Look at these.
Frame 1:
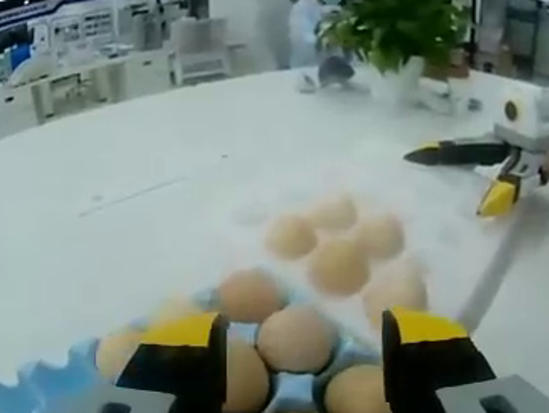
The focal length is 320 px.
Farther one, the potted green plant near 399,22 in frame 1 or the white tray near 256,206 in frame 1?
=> potted green plant
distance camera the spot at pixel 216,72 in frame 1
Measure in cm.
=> 265.9
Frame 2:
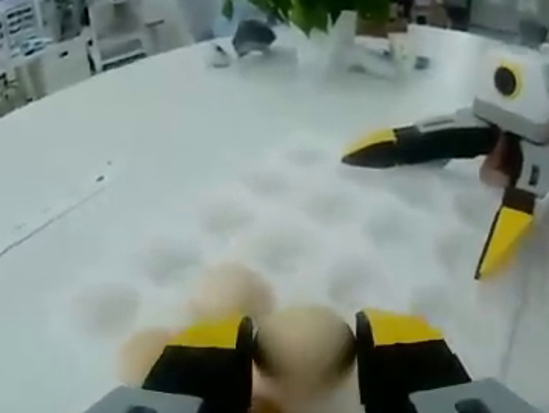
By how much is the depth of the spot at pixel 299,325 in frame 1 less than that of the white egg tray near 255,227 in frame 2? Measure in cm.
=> 5.0
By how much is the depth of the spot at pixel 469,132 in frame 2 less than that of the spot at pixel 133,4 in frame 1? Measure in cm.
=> 427.6
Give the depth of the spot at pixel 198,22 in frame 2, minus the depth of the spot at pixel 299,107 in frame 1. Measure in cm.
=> 73.5
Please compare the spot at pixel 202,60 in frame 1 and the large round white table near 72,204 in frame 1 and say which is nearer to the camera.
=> large round white table near 72,204 in frame 1
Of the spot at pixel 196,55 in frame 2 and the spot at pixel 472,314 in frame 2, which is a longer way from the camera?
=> spot at pixel 196,55 in frame 2
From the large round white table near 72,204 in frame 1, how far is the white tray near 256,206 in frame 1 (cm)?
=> 27.0
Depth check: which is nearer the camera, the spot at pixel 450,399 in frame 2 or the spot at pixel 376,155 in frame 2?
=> spot at pixel 450,399 in frame 2
